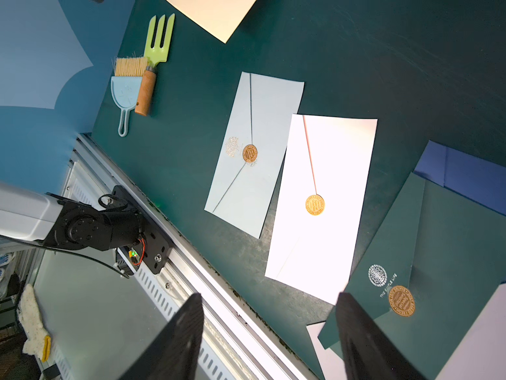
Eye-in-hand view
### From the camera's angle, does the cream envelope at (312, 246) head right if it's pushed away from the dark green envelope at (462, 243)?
No.

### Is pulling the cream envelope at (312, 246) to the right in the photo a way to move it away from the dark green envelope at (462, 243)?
No.

